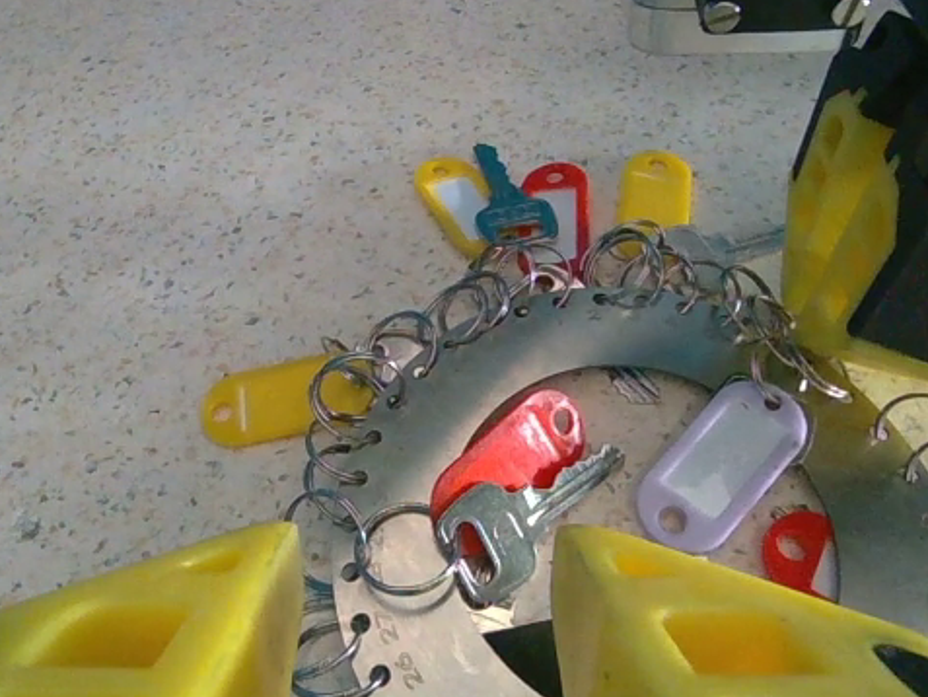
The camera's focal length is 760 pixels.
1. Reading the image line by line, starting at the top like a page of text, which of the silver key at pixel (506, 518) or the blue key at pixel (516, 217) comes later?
the silver key
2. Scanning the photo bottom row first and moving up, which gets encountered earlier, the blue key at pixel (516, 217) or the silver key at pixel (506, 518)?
the silver key
